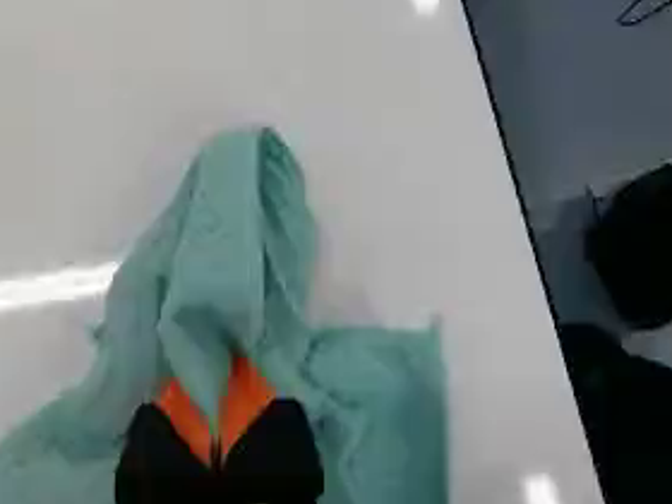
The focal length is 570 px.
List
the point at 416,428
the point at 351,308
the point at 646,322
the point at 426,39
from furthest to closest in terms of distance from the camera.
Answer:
1. the point at 646,322
2. the point at 426,39
3. the point at 351,308
4. the point at 416,428

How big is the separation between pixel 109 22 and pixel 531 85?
1.047 meters

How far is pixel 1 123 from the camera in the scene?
21.8 cm

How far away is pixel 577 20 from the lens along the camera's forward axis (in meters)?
1.204

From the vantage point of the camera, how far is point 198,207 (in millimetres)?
198

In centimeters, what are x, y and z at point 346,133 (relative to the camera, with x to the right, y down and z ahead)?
(0.3, -4.8, 24.8)

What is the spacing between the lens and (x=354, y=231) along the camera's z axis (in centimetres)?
24.0

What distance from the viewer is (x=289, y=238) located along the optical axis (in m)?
0.212

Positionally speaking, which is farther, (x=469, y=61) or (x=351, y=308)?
(x=469, y=61)

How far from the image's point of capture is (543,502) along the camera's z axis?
0.237 m

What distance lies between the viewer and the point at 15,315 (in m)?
0.206

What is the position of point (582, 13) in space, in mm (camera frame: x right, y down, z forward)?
(443, -439, 1209)

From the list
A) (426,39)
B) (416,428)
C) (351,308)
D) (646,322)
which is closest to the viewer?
(416,428)

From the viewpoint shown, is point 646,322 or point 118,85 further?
point 646,322

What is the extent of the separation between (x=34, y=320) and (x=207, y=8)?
0.491ft

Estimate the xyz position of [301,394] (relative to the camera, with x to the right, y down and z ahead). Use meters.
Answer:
(-0.012, 0.048, 0.190)

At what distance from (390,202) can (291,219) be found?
4.9cm

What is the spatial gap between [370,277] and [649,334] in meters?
1.022

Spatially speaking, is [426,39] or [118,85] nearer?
[118,85]

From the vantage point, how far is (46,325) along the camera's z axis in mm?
208

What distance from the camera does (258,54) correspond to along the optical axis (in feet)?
0.806

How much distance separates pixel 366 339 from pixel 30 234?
0.138m

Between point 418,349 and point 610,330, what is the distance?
3.223 feet
